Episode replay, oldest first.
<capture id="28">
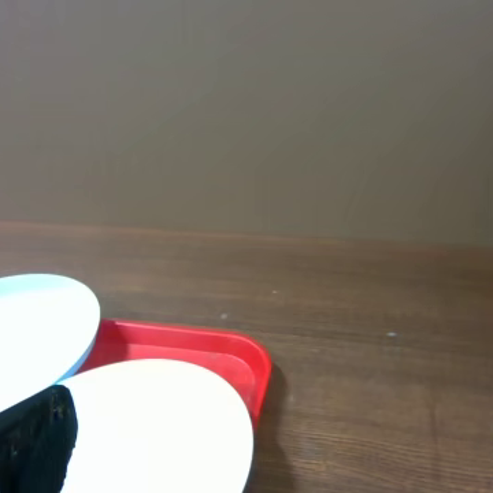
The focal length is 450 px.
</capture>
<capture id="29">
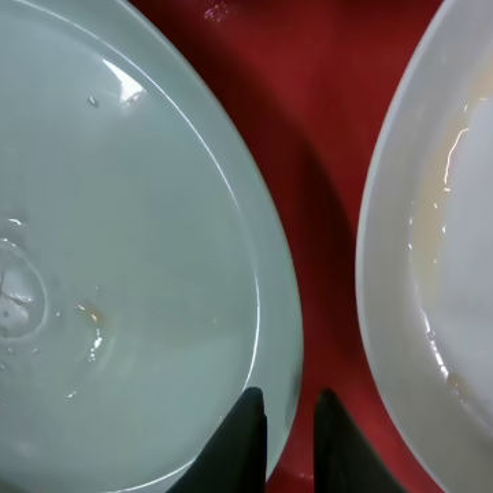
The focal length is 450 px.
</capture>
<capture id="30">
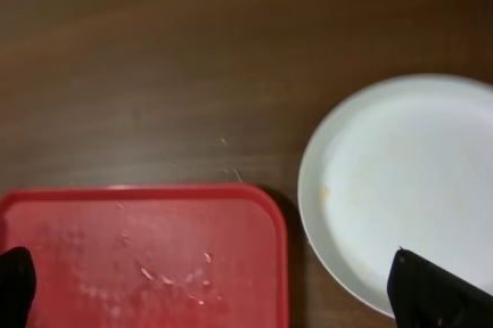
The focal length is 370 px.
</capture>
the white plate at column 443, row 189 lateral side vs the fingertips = right
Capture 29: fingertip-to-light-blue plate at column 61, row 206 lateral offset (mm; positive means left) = 58
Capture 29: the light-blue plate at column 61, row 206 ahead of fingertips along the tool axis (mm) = 34
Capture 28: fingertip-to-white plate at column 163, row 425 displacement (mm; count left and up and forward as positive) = [90, -177, 161]
